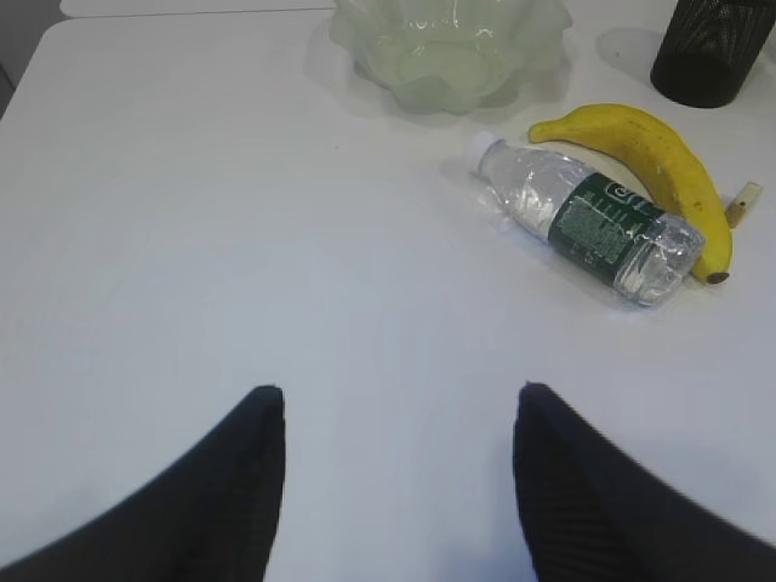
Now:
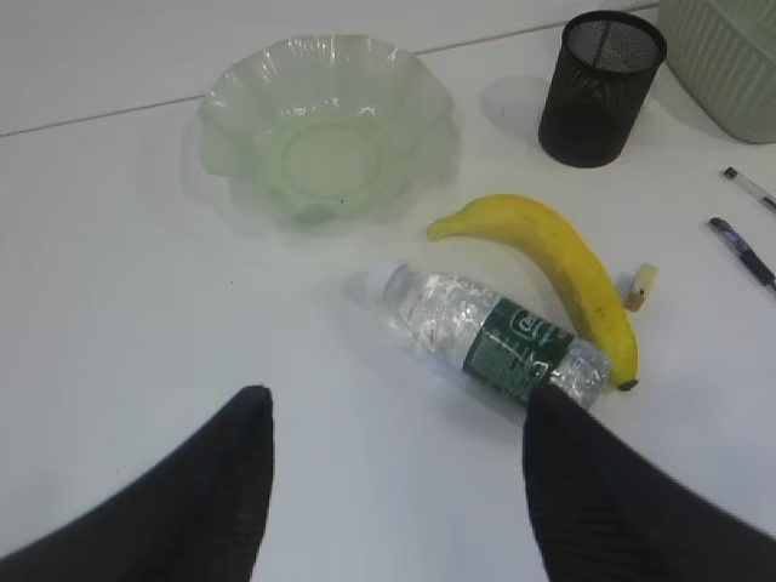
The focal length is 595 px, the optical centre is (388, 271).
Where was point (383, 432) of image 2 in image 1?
[459, 283]
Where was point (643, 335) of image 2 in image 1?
[738, 247]
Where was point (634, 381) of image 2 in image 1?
[725, 274]
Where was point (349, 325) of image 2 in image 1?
[440, 196]
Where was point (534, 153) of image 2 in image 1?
[646, 89]
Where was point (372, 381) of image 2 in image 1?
[455, 242]
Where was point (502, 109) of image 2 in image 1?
[617, 50]
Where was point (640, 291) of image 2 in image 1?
[741, 203]
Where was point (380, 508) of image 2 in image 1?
[446, 341]
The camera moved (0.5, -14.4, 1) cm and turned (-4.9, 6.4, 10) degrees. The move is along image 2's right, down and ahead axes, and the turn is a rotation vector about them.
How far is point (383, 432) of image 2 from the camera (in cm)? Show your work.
Match in image 1: (459, 283)
Lens distortion: small
Corrected for the turn = (459, 283) rotated by (4.9, -6.4, -10) degrees = (389, 226)
Parallax in y = 226 - 432 = -206 px
Pixels from centre = 226 - 271 = -45 px
Depth = (focal length × move down - pixels from centre × move ahead) / parallax = (595 × (-14.4) - (-45) × 1) / (-206) = (-8568 - (-45)) / (-206) = -8523 / (-206) = 41.4 cm
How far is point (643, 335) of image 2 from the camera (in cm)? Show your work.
Match in image 1: (738, 247)
Lens distortion: small
Corrected for the turn = (738, 247) rotated by (4.9, -6.4, -10) degrees = (644, 146)
Parallax in y = 146 - 335 = -189 px
Pixels from centre = 146 - 271 = -125 px
Depth = (focal length × move down - pixels from centre × move ahead) / parallax = (595 × (-14.4) - (-125) × 1) / (-189) = (-8568 - (-125)) / (-189) = -8443 / (-189) = 44.7 cm
